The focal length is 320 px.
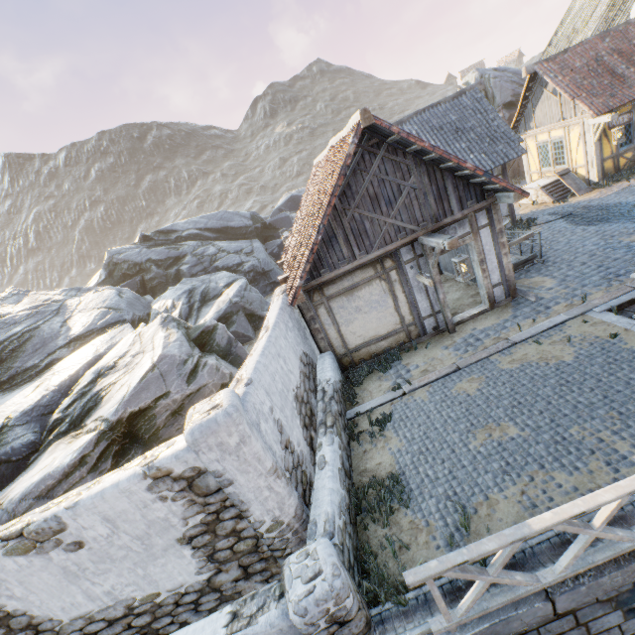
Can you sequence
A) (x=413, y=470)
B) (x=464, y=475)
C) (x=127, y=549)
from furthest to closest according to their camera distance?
(x=413, y=470), (x=464, y=475), (x=127, y=549)

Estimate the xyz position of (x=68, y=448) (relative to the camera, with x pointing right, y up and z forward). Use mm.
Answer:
(-5841, -3089, 7461)

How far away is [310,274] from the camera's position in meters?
8.02

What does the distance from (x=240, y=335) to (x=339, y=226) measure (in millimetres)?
9151

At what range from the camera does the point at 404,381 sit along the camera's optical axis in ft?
26.6

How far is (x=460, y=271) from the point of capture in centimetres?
708

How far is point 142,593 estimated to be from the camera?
4.61 meters

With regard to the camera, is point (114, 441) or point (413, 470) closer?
point (413, 470)

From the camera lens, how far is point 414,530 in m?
4.93

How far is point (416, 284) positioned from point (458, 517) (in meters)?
5.69

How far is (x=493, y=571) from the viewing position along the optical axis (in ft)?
11.5

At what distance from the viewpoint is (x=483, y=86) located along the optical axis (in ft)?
44.3

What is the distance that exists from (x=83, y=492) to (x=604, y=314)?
10.4m

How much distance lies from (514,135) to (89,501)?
656 inches

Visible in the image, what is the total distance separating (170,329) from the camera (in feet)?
33.0

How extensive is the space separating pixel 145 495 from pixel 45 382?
1016 cm

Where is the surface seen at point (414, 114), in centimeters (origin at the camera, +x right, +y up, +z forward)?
(413, 866, 1355)

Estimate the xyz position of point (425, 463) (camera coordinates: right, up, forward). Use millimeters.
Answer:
(1980, -2692, 5840)

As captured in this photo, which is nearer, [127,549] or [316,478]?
[127,549]

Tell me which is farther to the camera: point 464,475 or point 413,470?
point 413,470

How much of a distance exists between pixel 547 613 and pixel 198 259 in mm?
23317

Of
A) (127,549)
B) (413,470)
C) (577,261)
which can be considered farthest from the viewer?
(577,261)

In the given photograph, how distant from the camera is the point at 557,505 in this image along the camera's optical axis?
14.6 feet
